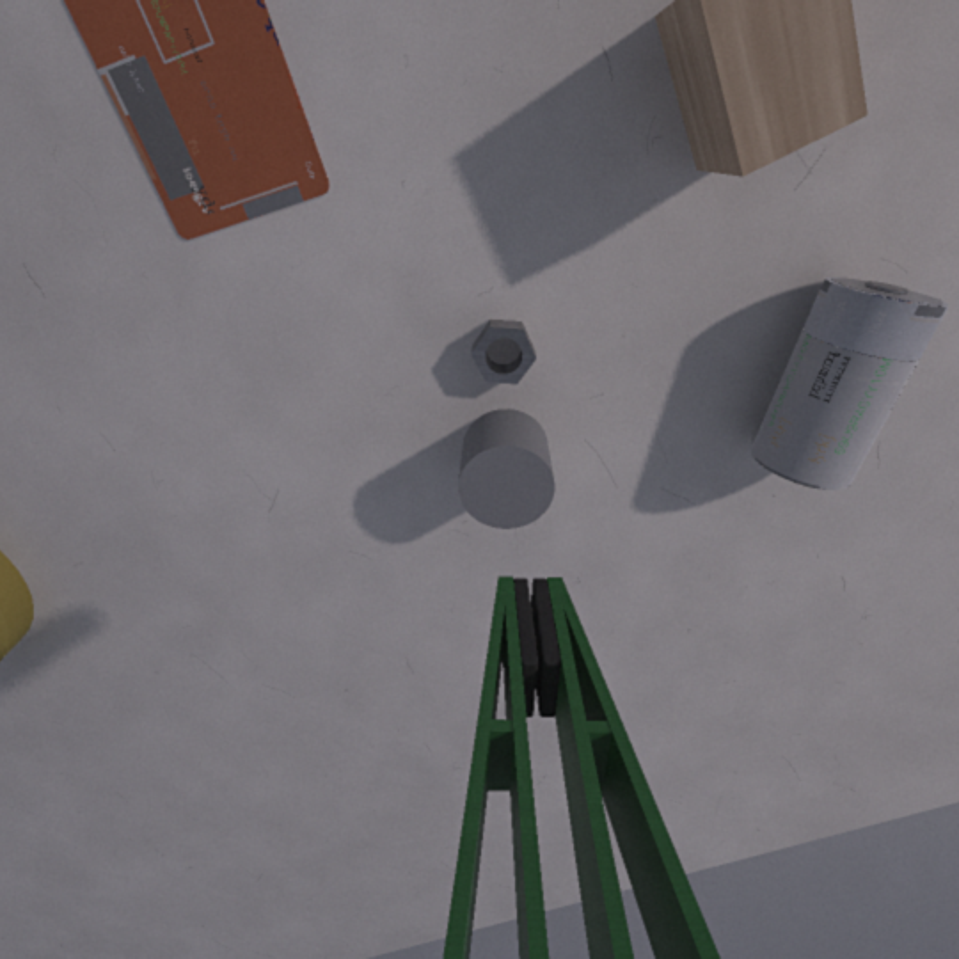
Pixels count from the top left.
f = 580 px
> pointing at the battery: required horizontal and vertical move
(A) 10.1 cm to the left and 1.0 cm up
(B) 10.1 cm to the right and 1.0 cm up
B
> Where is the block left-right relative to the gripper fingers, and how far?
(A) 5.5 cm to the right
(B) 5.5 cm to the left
A
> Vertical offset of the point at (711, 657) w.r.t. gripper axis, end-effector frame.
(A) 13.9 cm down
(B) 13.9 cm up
A
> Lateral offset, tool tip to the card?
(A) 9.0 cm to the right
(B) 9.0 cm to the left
B
